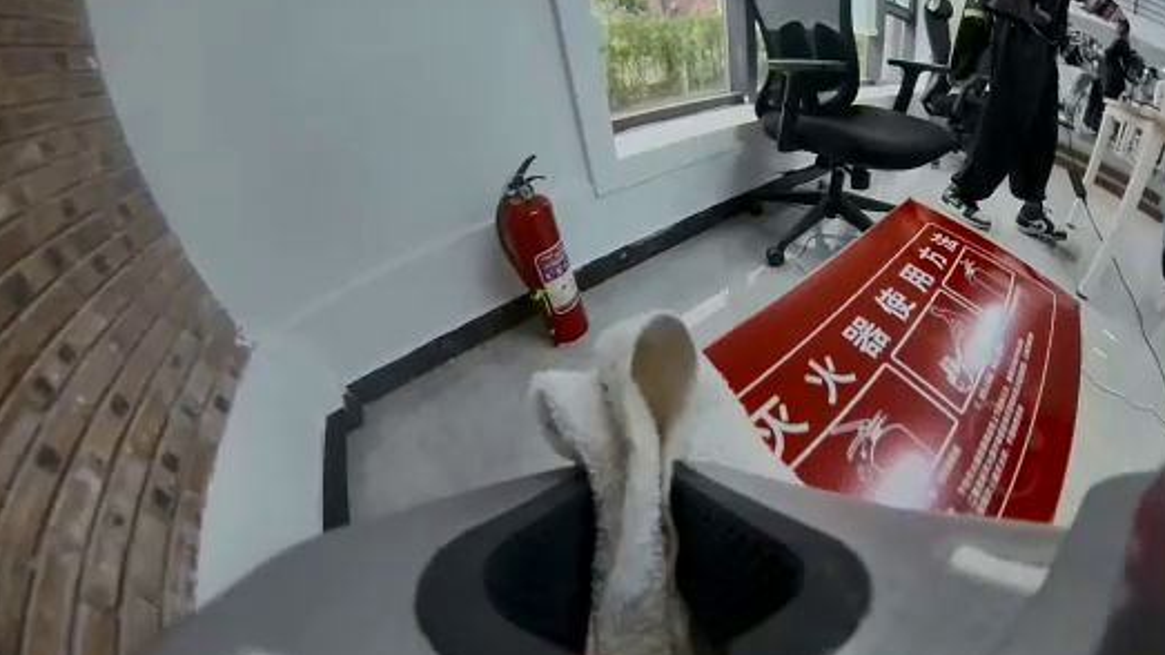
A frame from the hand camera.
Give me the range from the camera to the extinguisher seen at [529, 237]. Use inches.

29.0 inches.

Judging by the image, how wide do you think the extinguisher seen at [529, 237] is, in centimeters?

12.7 centimeters.

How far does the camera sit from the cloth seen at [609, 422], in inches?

3.7 inches.

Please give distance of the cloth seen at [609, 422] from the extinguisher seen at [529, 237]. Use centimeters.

70.2 centimeters.

